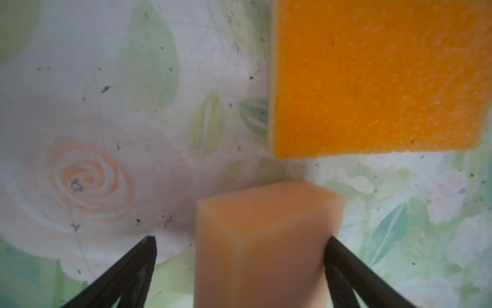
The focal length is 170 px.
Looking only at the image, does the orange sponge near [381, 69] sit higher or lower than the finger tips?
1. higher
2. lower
1.
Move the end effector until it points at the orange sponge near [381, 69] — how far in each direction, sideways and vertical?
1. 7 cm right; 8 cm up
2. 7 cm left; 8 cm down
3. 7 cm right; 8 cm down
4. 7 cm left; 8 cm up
1.
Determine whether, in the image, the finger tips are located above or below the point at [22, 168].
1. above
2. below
2.
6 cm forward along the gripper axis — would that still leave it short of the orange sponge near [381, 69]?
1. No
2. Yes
1.
